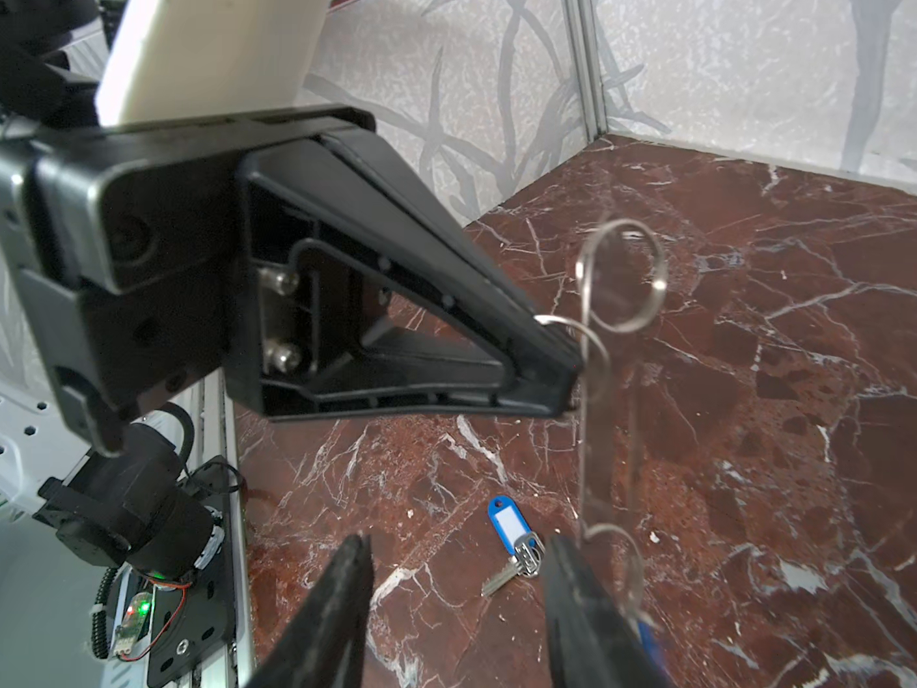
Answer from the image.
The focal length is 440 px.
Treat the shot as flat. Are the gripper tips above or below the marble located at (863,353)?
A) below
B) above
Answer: A
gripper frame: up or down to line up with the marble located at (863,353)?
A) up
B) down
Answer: B
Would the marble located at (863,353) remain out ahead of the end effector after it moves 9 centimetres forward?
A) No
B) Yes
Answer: B
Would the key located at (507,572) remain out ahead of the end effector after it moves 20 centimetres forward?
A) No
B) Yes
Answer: A
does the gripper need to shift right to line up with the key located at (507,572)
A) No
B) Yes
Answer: B
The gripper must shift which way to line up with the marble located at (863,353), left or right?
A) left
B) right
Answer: B
